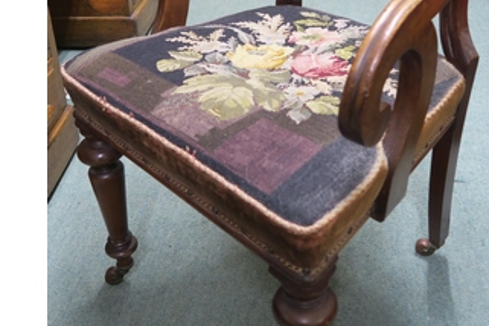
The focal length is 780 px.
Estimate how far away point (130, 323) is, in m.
1.18
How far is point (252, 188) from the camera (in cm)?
84.0
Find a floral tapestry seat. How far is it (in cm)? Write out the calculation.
Pixel: (250, 122)
Edges: (67, 64), (418, 159)
Span in the image = sqrt((418 - 67)^2 + (159 - 64)^2) = 364 px
Real span ≈ 43.2 cm
Distance from the camera = focal length * real span / span in the image = 780 * 43.2 / 364 = 92.6 cm
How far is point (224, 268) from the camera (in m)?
1.27
